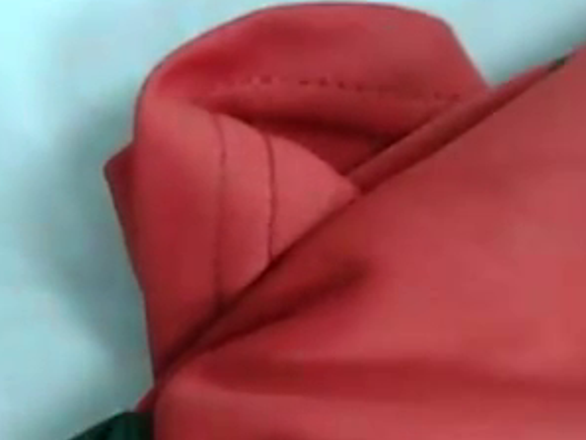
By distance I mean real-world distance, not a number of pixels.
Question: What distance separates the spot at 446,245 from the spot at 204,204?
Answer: about 1.4 inches

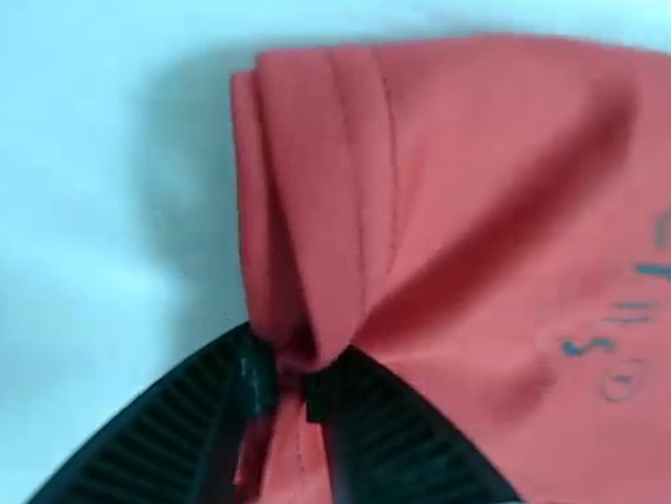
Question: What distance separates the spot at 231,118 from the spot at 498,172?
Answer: about 2.1 inches

